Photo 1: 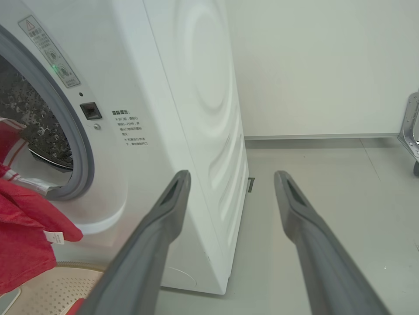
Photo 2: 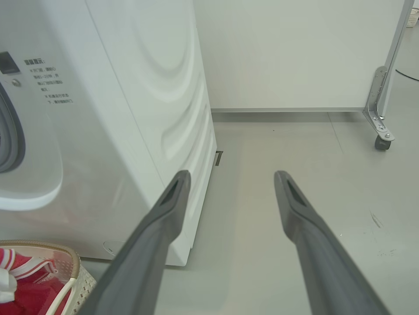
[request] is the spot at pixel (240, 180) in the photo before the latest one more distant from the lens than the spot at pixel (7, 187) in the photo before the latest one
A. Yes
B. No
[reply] A
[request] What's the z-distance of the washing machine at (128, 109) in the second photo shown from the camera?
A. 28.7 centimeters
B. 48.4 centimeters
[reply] A
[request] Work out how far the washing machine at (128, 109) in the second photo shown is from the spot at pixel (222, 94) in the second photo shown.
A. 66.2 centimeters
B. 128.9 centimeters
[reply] A
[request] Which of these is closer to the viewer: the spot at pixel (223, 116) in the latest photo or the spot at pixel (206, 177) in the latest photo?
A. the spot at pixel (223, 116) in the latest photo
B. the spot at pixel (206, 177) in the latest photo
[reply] B
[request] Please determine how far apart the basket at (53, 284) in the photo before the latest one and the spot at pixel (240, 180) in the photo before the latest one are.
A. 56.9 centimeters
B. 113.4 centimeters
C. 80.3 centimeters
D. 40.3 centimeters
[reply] A
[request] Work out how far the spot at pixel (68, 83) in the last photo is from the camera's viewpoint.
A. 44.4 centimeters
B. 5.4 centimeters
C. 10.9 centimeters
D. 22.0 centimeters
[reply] D
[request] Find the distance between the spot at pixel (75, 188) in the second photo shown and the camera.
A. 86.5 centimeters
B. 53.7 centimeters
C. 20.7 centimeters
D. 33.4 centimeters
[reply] D
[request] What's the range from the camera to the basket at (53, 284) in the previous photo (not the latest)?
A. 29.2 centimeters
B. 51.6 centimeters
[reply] B
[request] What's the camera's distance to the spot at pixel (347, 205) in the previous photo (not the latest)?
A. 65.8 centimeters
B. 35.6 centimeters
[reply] A
